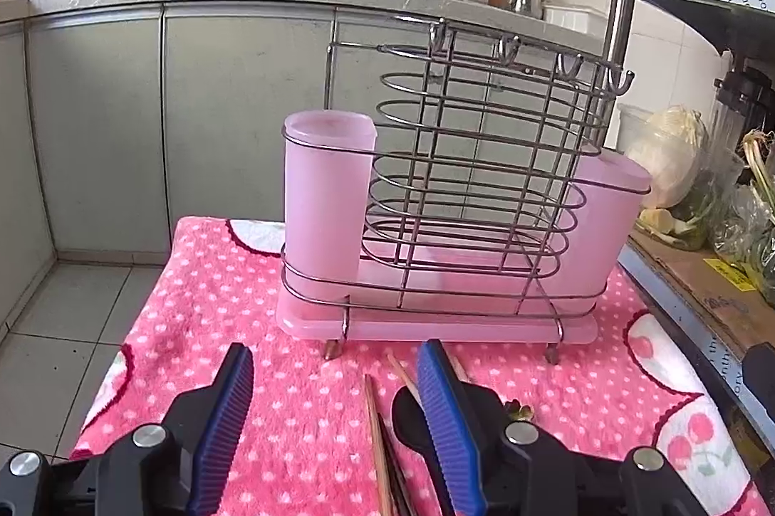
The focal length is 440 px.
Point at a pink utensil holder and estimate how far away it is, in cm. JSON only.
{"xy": [328, 159], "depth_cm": 26.1}
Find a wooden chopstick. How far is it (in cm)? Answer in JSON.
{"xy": [384, 496], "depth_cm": 22.2}
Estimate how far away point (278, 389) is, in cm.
29.0
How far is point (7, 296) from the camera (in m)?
0.85
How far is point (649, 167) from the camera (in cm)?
47.7
